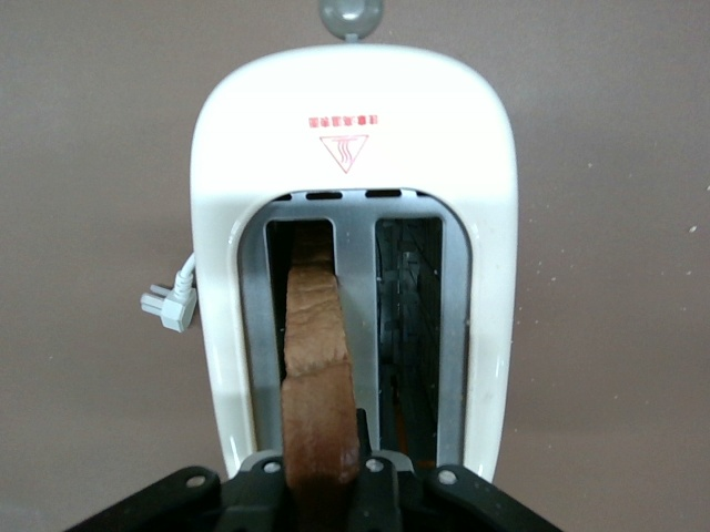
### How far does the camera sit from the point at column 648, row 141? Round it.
~12 in

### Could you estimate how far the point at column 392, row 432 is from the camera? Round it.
~8 in

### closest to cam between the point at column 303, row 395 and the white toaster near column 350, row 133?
the point at column 303, row 395

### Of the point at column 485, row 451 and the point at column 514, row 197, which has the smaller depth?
the point at column 514, row 197

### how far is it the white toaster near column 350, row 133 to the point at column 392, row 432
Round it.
~5 in

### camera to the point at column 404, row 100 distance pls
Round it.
~6 in

